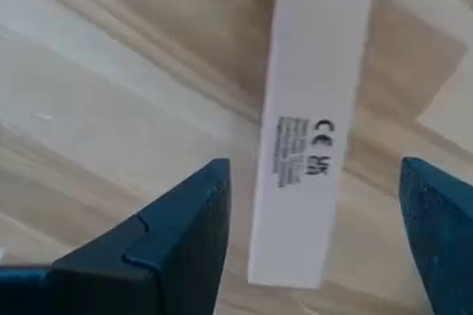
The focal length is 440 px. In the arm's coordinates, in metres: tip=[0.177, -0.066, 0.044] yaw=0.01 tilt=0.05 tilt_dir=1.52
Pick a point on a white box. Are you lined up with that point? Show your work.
White box: at (308, 122)
Where the gripper would land: (307, 112)
Error right in the image ≈ 0.000 m
Error up in the image ≈ -0.004 m
Image right, in the arm's axes = (cos(yaw), sin(yaw)) = (cos(0.01), sin(0.01)) = (1.000, 0.010)
Image up, in the arm's axes = (-sin(yaw), cos(yaw)) = (-0.010, 1.000)
Move = error right * image right + error up * image up = 0.000 * (1.000, 0.010) + (-0.004) * (-0.010, 1.000) = (0.000, -0.004) m
New position = tip + move = (0.177, -0.066) + (0.000, -0.004) = (0.177, -0.070) m
Distance to move = sqrt(0.000^2 + (-0.004)^2) = 0.004 m
Lined up (within 0.02 m)? 0.004 < 0.02, so yes
